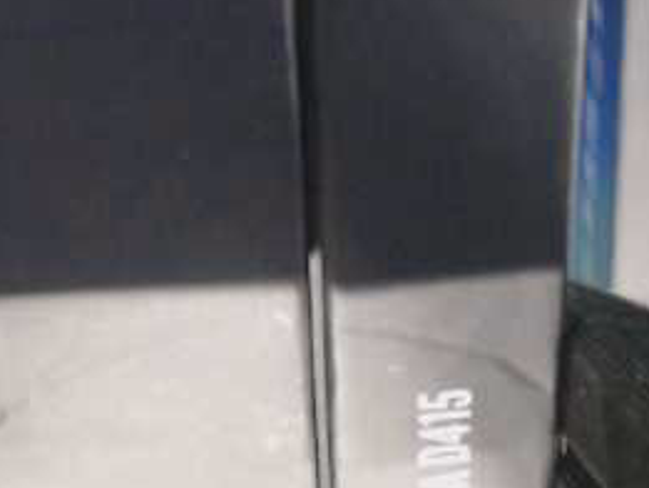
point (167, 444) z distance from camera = 0.13 m.
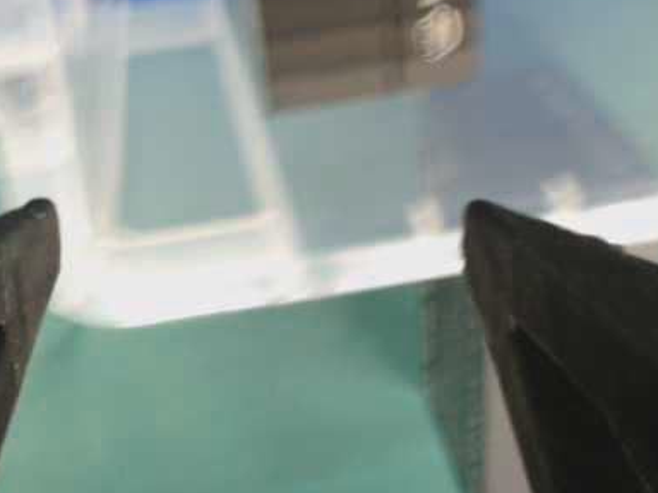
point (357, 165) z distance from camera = 0.25 m.
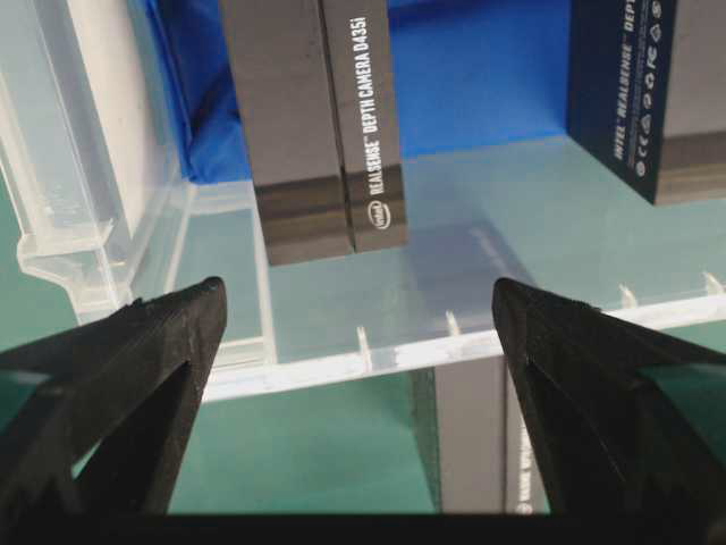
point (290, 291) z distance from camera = 0.26 m.
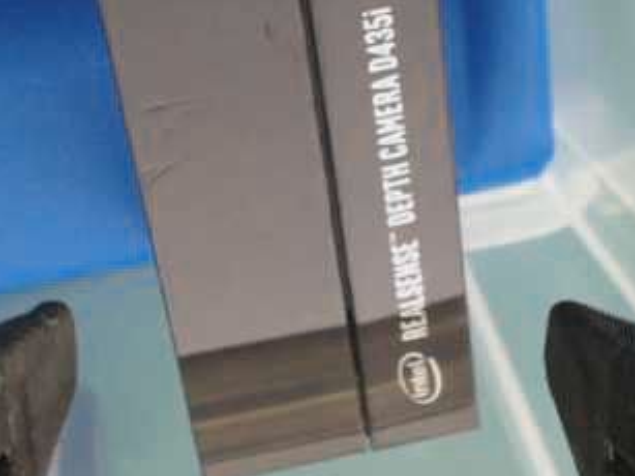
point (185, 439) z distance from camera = 0.27 m.
